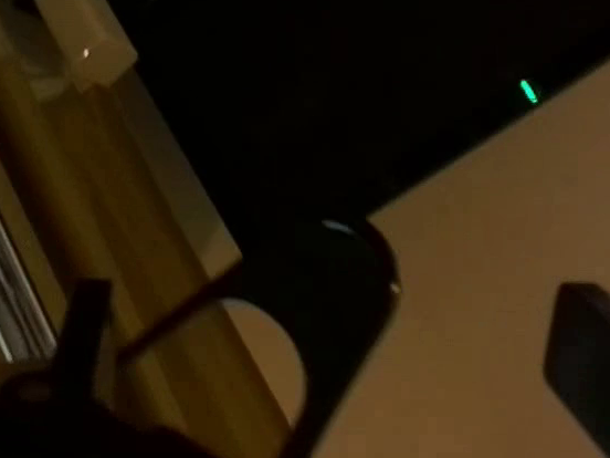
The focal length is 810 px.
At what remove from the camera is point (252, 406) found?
4.555ft

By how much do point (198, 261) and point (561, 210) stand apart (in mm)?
654

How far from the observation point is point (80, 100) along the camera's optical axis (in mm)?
1523

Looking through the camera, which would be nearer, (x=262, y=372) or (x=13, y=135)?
(x=13, y=135)

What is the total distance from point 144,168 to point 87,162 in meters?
0.106

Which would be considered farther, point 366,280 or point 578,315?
point 366,280

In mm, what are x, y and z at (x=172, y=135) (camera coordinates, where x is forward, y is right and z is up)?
(1586, -263, 185)

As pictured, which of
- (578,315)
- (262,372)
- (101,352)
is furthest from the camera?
(262,372)

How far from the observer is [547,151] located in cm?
154.1

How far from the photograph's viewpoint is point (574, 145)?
1.530 metres

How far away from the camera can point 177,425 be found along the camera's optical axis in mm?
1256

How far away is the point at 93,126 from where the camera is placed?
1.492 metres

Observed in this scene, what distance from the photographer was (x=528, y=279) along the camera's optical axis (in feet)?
5.094

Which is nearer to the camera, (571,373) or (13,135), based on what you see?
(571,373)

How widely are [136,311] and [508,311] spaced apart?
0.686m

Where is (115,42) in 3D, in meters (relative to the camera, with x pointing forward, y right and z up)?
(1.396, -0.335, 0.330)

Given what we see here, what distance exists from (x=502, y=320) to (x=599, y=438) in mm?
1450

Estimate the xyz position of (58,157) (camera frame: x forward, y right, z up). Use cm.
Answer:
(127.8, -40.2, 11.6)

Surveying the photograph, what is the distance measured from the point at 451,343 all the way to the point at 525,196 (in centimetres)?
30.2

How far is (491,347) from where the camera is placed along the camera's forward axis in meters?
1.568

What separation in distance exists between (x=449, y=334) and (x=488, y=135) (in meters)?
0.431

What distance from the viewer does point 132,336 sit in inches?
49.64

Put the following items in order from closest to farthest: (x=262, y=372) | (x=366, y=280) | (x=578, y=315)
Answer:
(x=578, y=315)
(x=366, y=280)
(x=262, y=372)
